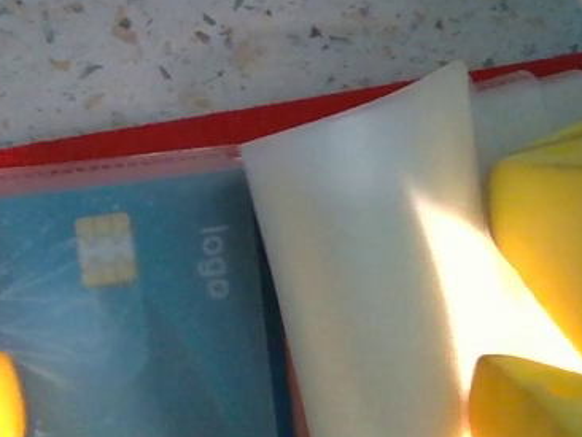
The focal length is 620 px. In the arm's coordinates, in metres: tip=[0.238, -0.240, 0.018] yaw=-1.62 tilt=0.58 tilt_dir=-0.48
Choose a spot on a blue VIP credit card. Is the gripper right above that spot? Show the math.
Blue VIP credit card: pixel (124, 294)
Going straight down, the gripper lands at: (229, 377)
Offset right in the picture ≈ -0.016 m
Offset up in the picture ≈ 0.013 m
Picture right, in the arm's axes = (cos(yaw), sin(yaw)) = (cos(-1.62), sin(-1.62)) = (-0.049, -0.999)
Picture up, in the arm's axes = (-sin(yaw), cos(yaw)) = (0.999, -0.049)
Move = offset right * picture right + offset up * picture up = -0.016 * (-0.049, -0.999) + 0.013 * (0.999, -0.049) = (0.014, 0.015) m
New position = tip + move = (0.238, -0.240) + (0.014, 0.015) = (0.252, -0.225) m
Length of the move = sqrt(0.014^2 + 0.015^2) = 0.021 m
Lined up (within 0.02 m)? 0.021 >= 0.02, so no
